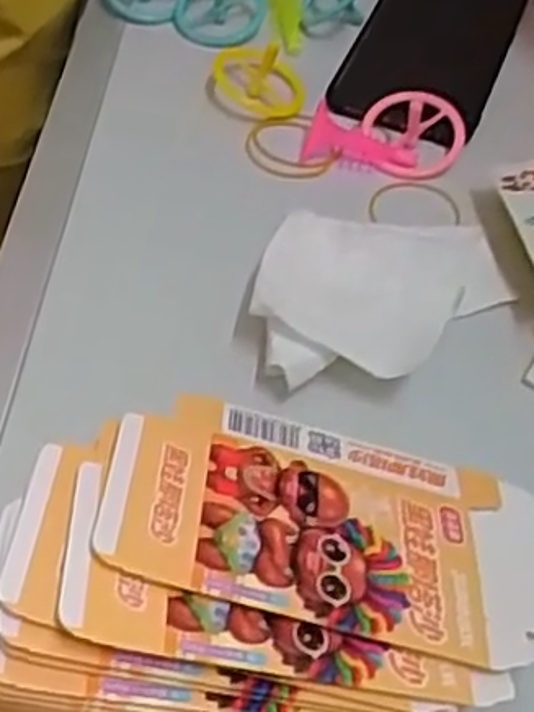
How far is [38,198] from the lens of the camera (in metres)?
0.476

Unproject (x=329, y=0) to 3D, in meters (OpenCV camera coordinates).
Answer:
(0.034, -0.195, 0.565)

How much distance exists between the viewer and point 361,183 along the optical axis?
491 millimetres

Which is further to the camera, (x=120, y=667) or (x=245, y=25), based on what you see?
(x=245, y=25)

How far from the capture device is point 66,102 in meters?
0.536

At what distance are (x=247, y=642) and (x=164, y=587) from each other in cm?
2.7

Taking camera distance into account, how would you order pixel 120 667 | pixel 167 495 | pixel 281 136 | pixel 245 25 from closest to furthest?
pixel 120 667 < pixel 167 495 < pixel 281 136 < pixel 245 25

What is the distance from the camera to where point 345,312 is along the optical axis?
0.415 metres

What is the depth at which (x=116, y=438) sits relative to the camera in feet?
1.039

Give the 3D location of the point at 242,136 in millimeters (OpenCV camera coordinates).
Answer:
(-12, -109, 508)

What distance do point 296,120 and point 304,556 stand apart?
0.898 ft

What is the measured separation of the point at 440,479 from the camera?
1.162 feet

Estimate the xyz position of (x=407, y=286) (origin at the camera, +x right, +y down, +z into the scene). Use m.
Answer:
(0.058, -0.029, 0.433)

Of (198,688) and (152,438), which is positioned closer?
(198,688)

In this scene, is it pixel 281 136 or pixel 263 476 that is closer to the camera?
pixel 263 476

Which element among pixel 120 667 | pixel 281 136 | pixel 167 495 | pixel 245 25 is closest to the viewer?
pixel 120 667

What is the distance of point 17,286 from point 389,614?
10.20 inches

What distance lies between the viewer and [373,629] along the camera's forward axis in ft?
0.964

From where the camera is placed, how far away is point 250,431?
0.347 meters

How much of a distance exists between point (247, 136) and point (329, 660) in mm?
297

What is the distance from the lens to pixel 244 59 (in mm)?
538

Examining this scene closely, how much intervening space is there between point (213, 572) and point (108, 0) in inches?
15.10

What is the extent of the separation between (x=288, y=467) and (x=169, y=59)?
0.988 feet
